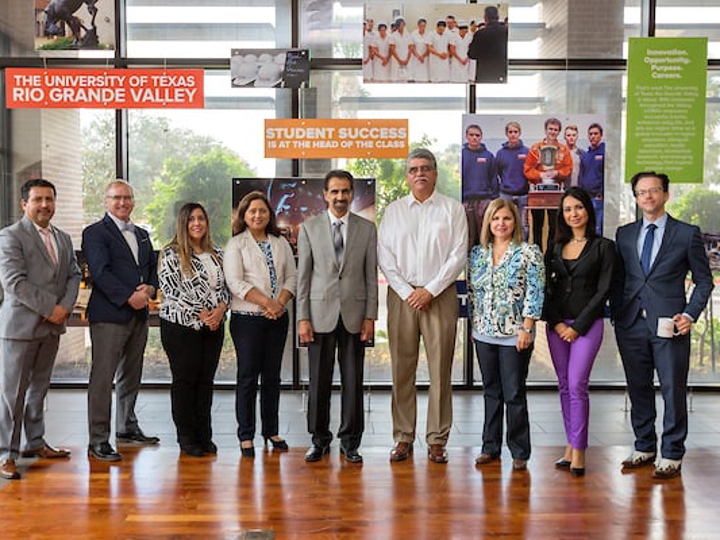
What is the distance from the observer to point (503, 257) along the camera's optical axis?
4449mm

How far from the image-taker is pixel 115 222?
15.3 feet

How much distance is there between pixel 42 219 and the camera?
4.43 m

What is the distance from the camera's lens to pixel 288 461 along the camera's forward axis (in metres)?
4.61

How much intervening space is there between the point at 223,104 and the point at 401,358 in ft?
10.8

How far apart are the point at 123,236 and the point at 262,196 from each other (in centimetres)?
91

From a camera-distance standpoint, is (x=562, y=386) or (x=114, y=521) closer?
(x=114, y=521)

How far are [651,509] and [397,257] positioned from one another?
197 centimetres

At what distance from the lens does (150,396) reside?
6517 millimetres

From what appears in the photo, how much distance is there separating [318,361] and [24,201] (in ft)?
6.54

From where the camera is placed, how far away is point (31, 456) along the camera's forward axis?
15.4ft

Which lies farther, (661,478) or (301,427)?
(301,427)

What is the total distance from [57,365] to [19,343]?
272 centimetres

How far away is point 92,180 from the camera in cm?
678

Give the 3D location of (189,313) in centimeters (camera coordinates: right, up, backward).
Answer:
(-104, -27, -458)

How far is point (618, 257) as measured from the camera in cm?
454

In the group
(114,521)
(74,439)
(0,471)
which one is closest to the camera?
(114,521)

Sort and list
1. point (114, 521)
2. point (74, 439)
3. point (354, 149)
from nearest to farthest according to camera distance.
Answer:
point (114, 521) < point (74, 439) < point (354, 149)

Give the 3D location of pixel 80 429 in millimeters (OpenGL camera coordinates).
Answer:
(-2016, -1154, -5384)

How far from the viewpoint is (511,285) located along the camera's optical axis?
4.40m

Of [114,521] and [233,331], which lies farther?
[233,331]

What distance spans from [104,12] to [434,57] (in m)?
2.89

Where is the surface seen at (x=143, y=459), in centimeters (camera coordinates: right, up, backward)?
(-134, -118, -464)
